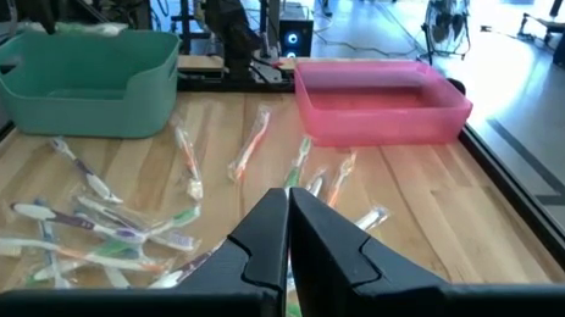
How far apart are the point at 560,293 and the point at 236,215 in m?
0.46

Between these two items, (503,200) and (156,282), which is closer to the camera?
(156,282)

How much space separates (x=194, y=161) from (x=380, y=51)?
9.707 ft

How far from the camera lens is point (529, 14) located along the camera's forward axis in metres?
3.60

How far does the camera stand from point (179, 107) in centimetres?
69.3

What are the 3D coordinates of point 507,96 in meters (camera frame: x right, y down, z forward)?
(1.505, -0.418, 2.731)

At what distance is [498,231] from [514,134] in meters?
2.13

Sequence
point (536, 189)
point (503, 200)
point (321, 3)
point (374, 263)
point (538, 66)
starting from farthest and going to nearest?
1. point (321, 3)
2. point (538, 66)
3. point (536, 189)
4. point (503, 200)
5. point (374, 263)

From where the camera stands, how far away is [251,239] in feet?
0.24

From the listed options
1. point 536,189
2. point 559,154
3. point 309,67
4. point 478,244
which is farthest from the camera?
point 559,154

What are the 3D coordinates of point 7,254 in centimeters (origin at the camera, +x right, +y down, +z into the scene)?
(-29.1, 10.2, 40.3)

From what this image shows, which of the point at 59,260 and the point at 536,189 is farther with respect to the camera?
the point at 536,189

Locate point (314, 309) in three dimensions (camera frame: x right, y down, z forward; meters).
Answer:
(0.006, 0.031, 0.082)

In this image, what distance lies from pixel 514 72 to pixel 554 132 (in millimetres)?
911

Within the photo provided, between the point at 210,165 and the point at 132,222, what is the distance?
0.470 feet

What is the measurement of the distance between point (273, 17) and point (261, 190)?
144.2 centimetres

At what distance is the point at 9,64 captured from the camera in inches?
23.36

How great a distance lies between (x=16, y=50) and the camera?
609mm

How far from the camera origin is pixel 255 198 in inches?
20.08

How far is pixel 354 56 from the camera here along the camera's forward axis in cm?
311.0

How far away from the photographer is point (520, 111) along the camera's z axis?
255.5 centimetres

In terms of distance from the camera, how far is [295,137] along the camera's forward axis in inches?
24.94
